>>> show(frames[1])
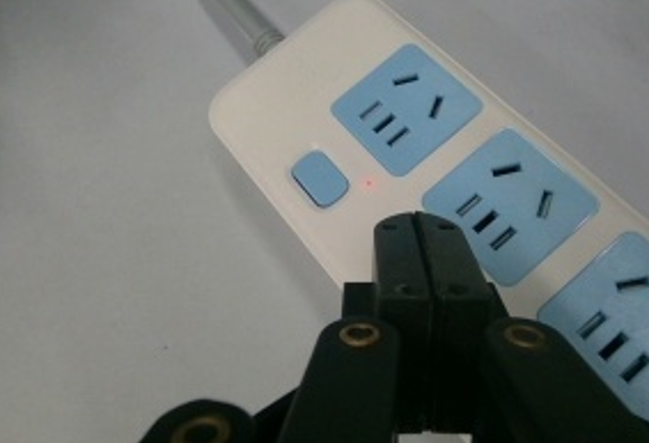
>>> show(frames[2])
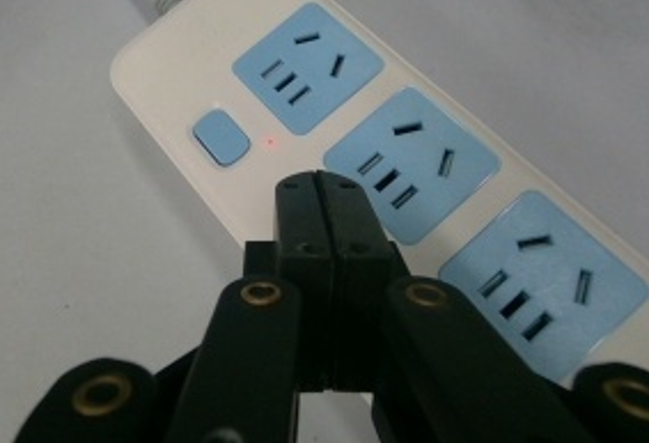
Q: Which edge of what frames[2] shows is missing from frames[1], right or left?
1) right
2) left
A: 1)
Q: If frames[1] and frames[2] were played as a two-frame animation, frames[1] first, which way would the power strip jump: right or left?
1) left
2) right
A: 1)
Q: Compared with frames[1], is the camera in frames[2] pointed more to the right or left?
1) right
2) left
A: 1)
